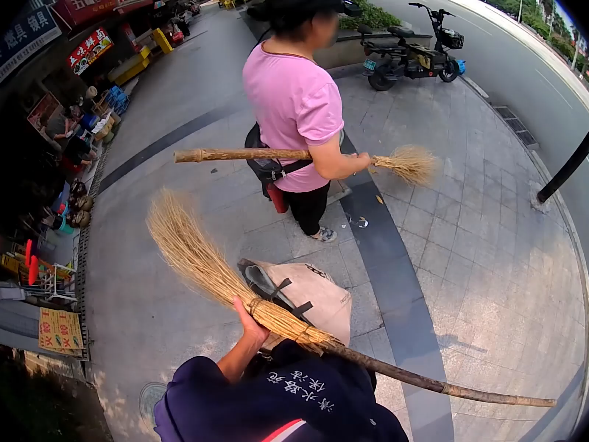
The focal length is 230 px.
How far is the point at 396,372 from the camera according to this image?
37.2 cm

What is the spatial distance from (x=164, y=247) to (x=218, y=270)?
0.740 ft

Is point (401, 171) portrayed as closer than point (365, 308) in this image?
Yes

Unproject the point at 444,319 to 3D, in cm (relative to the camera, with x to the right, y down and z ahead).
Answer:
(96.7, 61.7, 111.5)

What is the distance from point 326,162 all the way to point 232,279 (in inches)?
15.75

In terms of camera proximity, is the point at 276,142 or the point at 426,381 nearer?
the point at 426,381

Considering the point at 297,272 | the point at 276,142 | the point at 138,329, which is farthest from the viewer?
the point at 138,329

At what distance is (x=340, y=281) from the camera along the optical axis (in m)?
1.364

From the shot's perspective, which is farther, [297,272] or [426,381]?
[297,272]

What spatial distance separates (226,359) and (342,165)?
1.879 feet

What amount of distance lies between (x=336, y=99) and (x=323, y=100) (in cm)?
5.0

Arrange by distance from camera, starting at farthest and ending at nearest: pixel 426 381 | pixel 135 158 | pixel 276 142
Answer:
pixel 135 158 → pixel 276 142 → pixel 426 381

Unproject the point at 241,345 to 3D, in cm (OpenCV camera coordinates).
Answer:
(-12.1, 28.3, 45.0)

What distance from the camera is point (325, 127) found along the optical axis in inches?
20.78

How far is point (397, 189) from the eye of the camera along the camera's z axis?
1542mm

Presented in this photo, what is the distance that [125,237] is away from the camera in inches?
71.05

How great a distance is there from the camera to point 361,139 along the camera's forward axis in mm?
1847

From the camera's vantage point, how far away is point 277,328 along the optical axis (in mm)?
491

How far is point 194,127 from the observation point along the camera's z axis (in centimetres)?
237.1

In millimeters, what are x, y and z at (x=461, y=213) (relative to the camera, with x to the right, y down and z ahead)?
(1266, -71, 1378)

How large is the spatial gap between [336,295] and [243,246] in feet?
3.238

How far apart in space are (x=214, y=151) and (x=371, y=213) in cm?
127.5

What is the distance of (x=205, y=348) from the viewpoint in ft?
4.309
